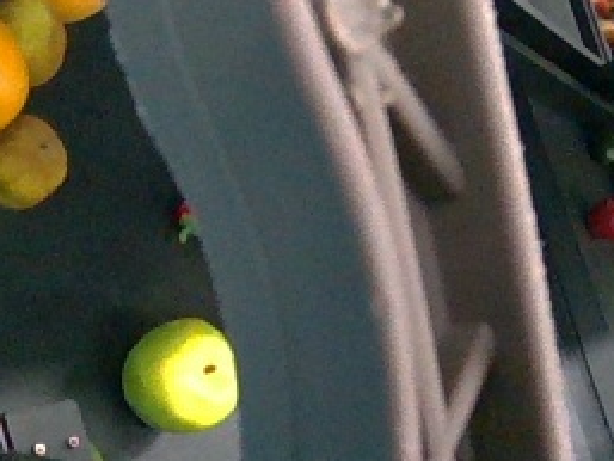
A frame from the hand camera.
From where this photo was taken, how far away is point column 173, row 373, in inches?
Somewhere near 24 in.
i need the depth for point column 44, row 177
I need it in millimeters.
620 mm.
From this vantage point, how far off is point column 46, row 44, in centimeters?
It's 66 cm away.
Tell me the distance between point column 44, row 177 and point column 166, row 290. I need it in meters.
Around 0.14 m, point to point.
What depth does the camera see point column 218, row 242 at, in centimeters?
Approximately 7 cm.
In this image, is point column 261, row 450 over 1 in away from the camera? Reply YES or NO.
YES
